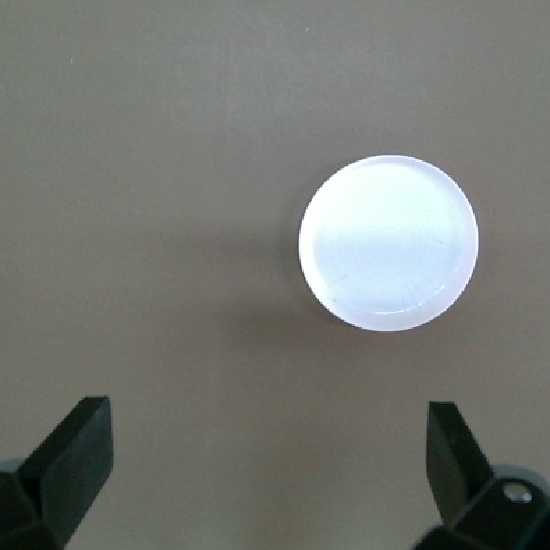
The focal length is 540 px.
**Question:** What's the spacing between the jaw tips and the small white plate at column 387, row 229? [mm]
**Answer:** 418 mm away.

